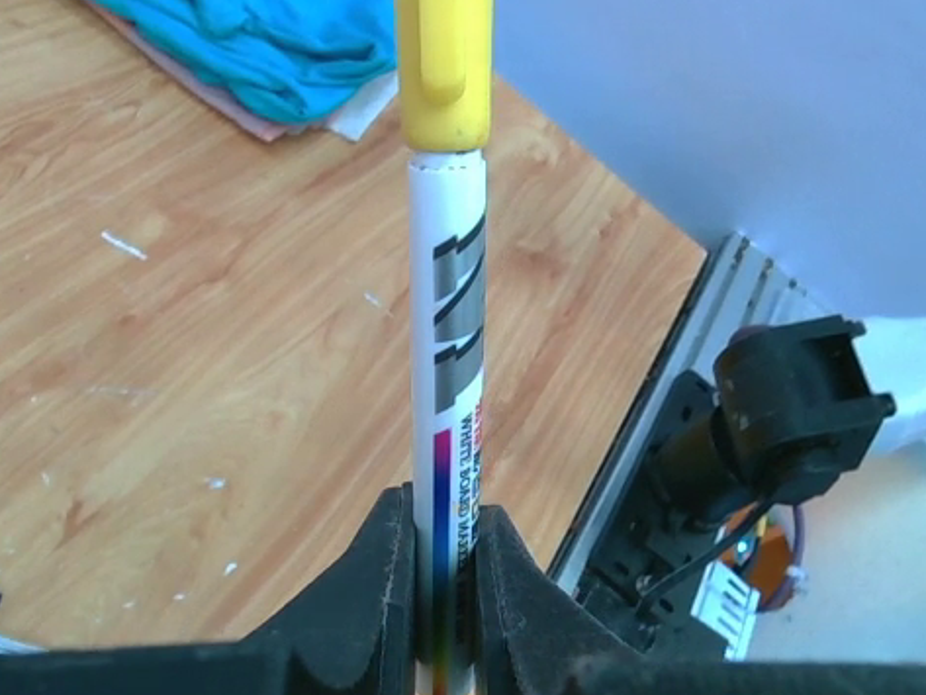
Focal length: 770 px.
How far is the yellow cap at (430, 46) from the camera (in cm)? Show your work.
Physical size ≈ 1.0 cm
Edges: (398, 46), (490, 46)
Apparent size = 490 − 398 = 92 px
Distance = focal length × physical size ÷ apparent size = 770 × 1.0 ÷ 92 = 8.4 cm
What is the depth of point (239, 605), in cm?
35.1
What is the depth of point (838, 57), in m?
0.582
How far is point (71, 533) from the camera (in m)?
0.332
